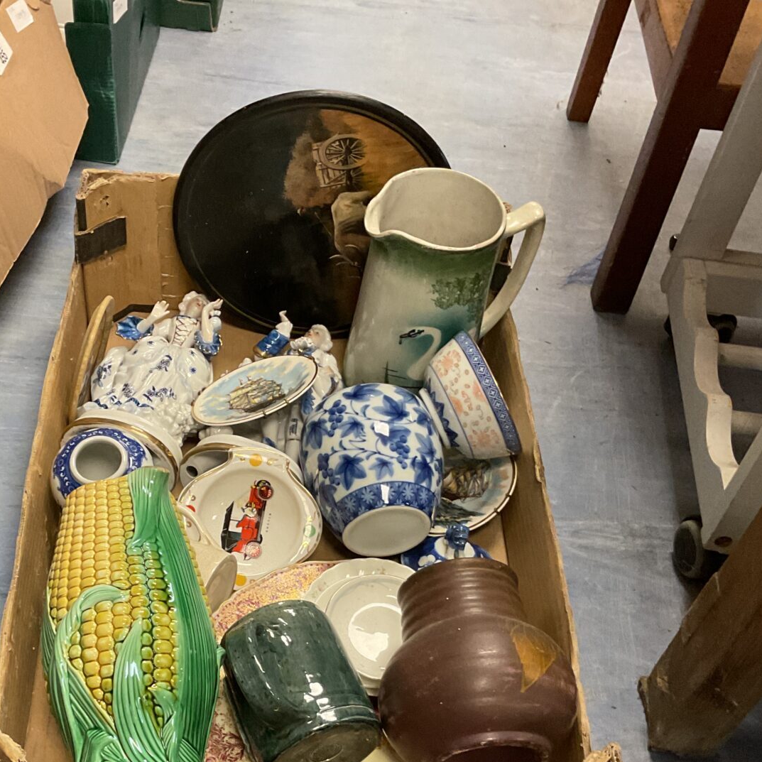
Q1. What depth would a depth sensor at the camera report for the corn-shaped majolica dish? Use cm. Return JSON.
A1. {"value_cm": 98.4}

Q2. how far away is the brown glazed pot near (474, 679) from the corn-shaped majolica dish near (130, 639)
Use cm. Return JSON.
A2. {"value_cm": 22.4}

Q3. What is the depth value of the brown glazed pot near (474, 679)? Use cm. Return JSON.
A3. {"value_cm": 94.3}

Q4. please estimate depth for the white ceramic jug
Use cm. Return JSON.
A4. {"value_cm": 114.7}

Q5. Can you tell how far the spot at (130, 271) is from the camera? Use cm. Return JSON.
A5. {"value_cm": 131.3}

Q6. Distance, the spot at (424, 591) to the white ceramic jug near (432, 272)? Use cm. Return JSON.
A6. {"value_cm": 27.5}

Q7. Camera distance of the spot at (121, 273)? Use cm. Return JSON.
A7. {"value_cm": 130.8}

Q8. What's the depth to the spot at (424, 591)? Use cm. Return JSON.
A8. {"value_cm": 101.5}

